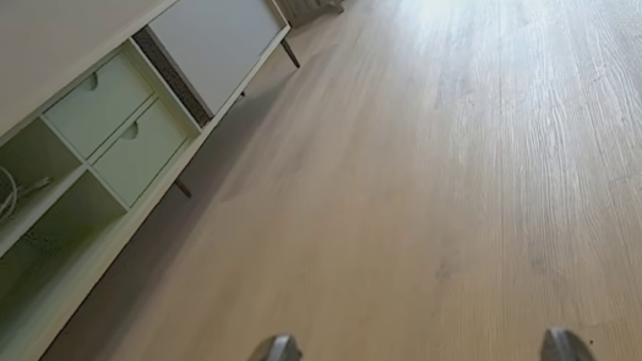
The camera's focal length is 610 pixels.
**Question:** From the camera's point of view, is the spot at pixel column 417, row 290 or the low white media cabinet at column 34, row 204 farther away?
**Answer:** The low white media cabinet at column 34, row 204

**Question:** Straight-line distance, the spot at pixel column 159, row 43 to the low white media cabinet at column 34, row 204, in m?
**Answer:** 0.70 meters

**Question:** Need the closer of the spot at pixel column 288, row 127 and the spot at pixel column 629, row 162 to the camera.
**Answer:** The spot at pixel column 629, row 162

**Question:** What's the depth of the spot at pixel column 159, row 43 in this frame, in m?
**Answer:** 1.98 meters

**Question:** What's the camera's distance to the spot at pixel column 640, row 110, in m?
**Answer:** 1.05 meters

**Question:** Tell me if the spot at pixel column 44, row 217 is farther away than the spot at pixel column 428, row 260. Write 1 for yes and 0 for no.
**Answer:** 1

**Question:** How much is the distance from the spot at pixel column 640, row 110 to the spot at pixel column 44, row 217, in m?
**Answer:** 1.49 meters

